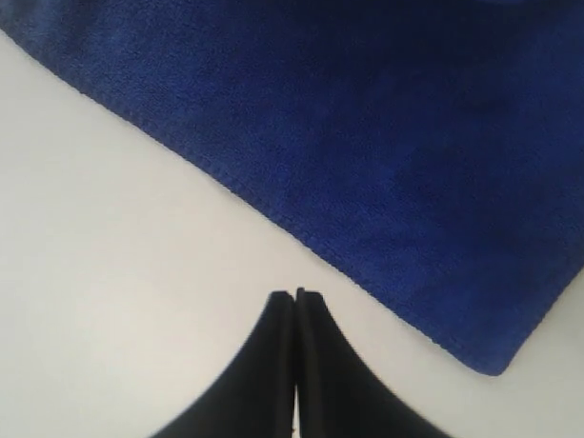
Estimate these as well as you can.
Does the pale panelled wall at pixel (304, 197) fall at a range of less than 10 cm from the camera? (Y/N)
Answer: I don't see a pale panelled wall.
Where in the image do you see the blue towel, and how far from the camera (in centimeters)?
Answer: (412, 137), 21 cm
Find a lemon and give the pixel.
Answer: I can't answer that: there isn't a lemon in the photo.
